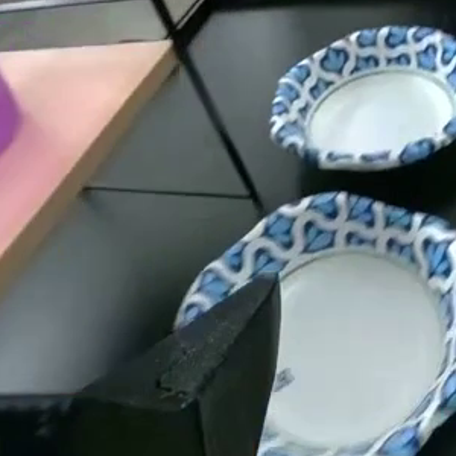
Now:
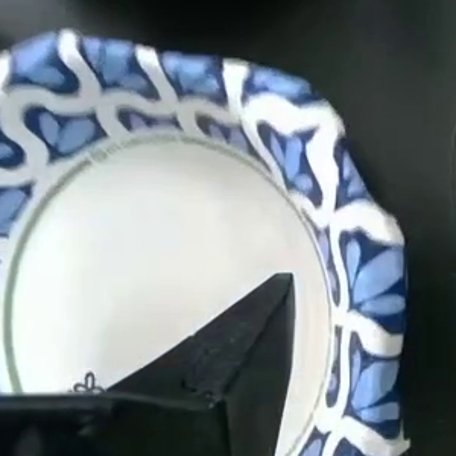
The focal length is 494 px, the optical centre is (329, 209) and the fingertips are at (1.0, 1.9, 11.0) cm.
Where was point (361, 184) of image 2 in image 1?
out of view
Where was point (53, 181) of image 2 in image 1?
[296, 265]
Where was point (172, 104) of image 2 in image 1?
[379, 231]
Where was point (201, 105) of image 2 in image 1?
[394, 232]
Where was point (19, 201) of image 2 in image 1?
[277, 268]
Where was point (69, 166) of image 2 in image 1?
[307, 258]
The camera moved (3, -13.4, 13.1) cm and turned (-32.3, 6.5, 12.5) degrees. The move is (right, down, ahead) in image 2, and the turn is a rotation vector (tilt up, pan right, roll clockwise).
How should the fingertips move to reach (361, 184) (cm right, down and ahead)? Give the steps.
In image 1: out of view, so can't triangulate
Depth ≈ 12.7 cm
Right of the camera = (x - centre x) · depth / focal length = (361 - 329) · 12.7 / 494 = 0.8 cm
Down from the camera = (y - centre y) · depth / focal length = (184 - 209) · 12.7 / 494 = -0.6 cm
Offset = (right, down, depth) - fingertips = (0.8, -0.6, 12.7) - (1.0, 1.9, 11.0) = (-0.2, -2.5, 1.7) cm
Is that point where the fingertips would close? no
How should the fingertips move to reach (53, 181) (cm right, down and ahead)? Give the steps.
In image 1: (296, 265)
Lens distortion: small
With the camera's turn undone = (296, 265) rotated by (32.3, -6.5, -12.5) degrees = (213, -15)
Parallax in y = -15 - 181 = -196 px
Pixels from centre = -15 - 209 = -224 px
Depth = (focal length · move down - pixels from centre · move ahead) / parallax = (494 · (-13.4) - (-224) · 13.1) / (-196) = (-6619.6 - (-2934.4)) / (-196) = -3685.2 / (-196) = 18.8 cm
Right of the camera = (x - centre x) · depth / focal length = (53 - 329) · 18.8 / 494 = -10.5 cm
Down from the camera = (y - centre y) · depth / focal length = (181 - 209) · 18.8 / 494 = -1.1 cm
Offset = (right, down, depth) - fingertips = (-10.5, -1.1, 18.8) - (1.0, 1.9, 11.0) = (-11.5, -3.0, 7.8) cm
Is that point where the fingertips would close? no
